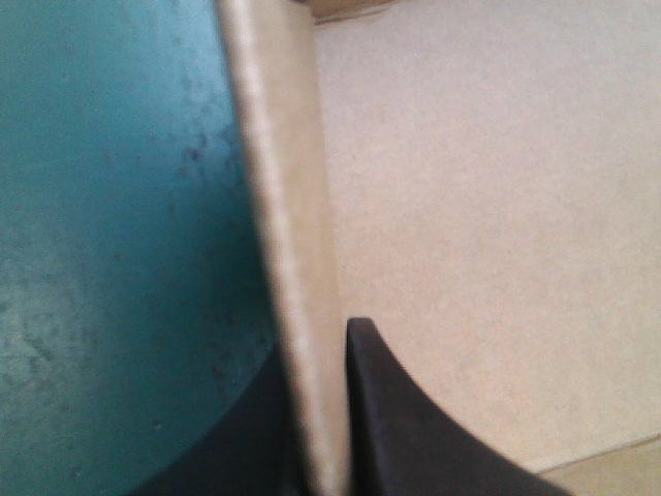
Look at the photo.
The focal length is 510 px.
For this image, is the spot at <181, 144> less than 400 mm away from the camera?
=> yes
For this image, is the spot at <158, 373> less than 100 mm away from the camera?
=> no
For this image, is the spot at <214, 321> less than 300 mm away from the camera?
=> yes
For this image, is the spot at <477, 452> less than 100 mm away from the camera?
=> yes
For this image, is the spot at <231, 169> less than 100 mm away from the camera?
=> no
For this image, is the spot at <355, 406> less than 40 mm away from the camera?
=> no
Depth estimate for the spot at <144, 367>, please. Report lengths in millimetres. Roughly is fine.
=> 179 mm
